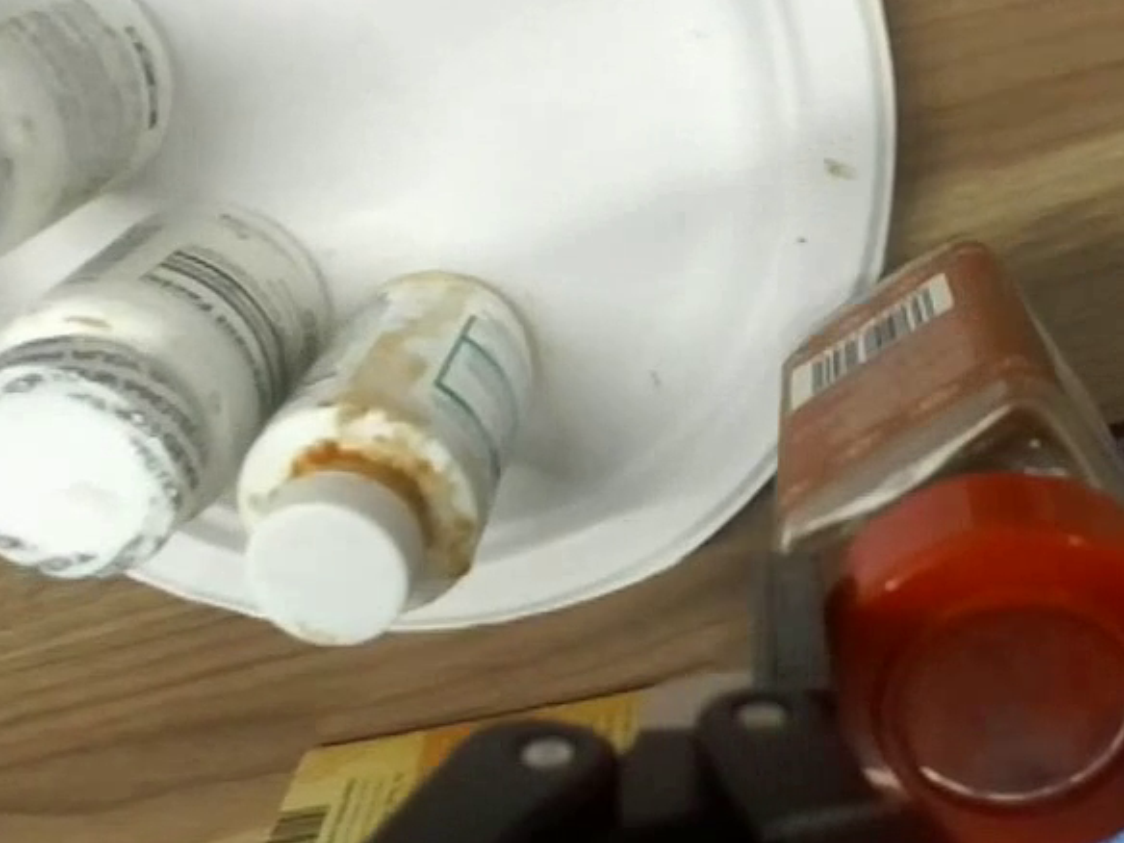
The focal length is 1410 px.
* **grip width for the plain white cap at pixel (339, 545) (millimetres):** 28
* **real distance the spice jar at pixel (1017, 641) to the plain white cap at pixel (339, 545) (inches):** 4.7
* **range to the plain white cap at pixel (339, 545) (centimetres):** 22.3
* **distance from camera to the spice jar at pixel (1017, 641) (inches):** 5.9
